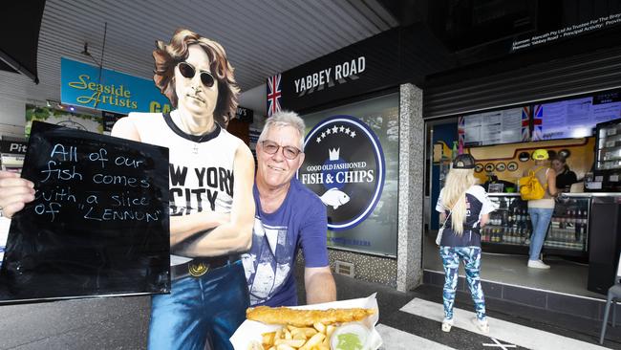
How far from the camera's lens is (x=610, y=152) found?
421 cm

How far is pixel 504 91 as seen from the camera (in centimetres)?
300

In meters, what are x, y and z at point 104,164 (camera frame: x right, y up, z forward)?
(-0.67, 0.04, 0.88)

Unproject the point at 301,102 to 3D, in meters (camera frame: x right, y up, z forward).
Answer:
(-0.15, 1.17, 4.38)

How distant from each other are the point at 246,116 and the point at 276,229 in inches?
173

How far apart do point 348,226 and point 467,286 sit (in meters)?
1.72

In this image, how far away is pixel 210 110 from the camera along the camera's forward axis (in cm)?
108

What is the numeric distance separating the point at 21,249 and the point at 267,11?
3135 mm

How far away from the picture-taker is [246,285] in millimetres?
1244

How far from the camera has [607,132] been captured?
14.1 ft

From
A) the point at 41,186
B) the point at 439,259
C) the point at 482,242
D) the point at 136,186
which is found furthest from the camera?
the point at 482,242

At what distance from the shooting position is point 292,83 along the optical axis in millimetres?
4484

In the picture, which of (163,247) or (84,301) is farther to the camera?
(84,301)

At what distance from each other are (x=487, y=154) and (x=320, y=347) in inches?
285

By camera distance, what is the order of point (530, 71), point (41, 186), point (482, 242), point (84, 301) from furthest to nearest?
point (482, 242) → point (84, 301) → point (530, 71) → point (41, 186)

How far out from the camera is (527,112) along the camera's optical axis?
18.5 ft

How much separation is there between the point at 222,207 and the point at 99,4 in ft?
10.5

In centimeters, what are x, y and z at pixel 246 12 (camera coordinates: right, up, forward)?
(-73, 184, 305)

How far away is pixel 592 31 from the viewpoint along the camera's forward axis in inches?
93.6

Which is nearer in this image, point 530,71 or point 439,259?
point 530,71

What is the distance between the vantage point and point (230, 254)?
3.73ft

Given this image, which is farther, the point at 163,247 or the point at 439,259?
the point at 439,259

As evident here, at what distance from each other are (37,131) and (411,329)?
9.97 ft
